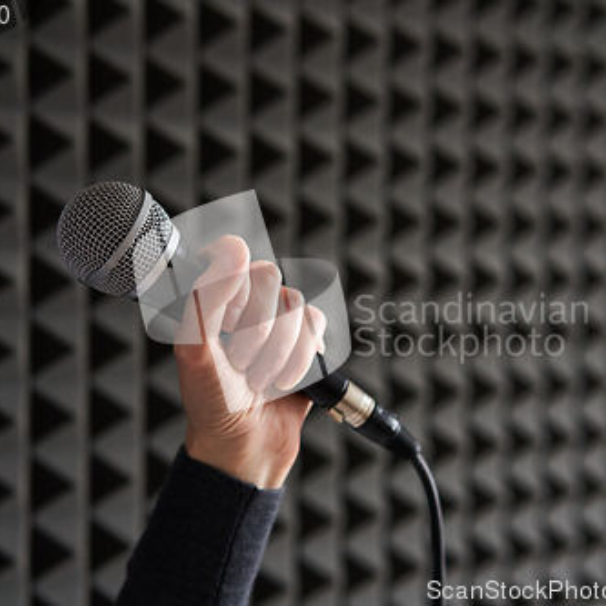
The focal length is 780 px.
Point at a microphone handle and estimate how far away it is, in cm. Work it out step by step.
Position in the image: (321, 390)
Edges: (161, 270), (419, 452)
Size in the image = √((419 - 161)² + (452 - 270)²) = 316 px
Actual size ≈ 15.2 cm
Distance = focal length × actual size / size in the image = 780 × 15.2 / 316 = 37.5 cm
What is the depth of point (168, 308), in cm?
34.4
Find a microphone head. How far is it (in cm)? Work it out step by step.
Position in the image: (113, 237)
Edges: (75, 275), (151, 199)
Size in the image = √((151 - 75)² + (275 - 199)²) = 107 px
Actual size ≈ 4.7 cm
Distance = focal length × actual size / size in the image = 780 × 4.7 / 107 = 34.3 cm
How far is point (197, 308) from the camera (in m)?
0.340
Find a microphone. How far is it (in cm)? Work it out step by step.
Position in the image: (153, 273)
Edges: (73, 201), (441, 506)
Size in the image = √((441 - 73)² + (506 - 201)²) = 478 px
Actual size ≈ 20.7 cm
Distance = focal length × actual size / size in the image = 780 × 20.7 / 478 = 33.8 cm
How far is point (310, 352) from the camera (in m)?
0.361
